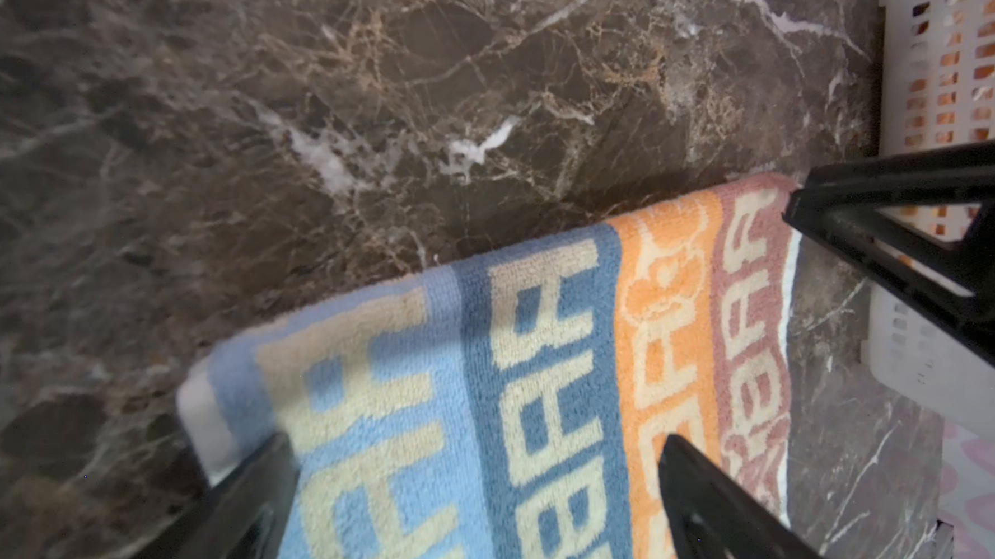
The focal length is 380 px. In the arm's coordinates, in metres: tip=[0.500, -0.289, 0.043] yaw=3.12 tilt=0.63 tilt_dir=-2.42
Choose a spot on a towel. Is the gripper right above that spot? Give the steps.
Towel: at (478, 397)
Where the gripper would land: (437, 421)
Offset right in the picture ≈ 0.014 m
Offset up in the picture ≈ 0.004 m
Picture right, in the arm's axes = (cos(yaw), sin(yaw)) = (cos(3.12), sin(3.12)) = (-1.000, 0.022)
Picture up, in the arm's axes = (-sin(yaw), cos(yaw)) = (-0.022, -1.000)
Move = offset right · picture right + offset up · picture up = 0.014 · (-1.000, 0.022) + 0.004 · (-0.022, -1.000) = (-0.014, -0.004) m
Goal = tip + move = (0.500, -0.289) + (-0.014, -0.004) = (0.486, -0.293) m
Distance to move = √((-0.014)² + (-0.004)²) = 0.015 m
Lined up (within 0.02 m)? 0.015 < 0.02, so yes
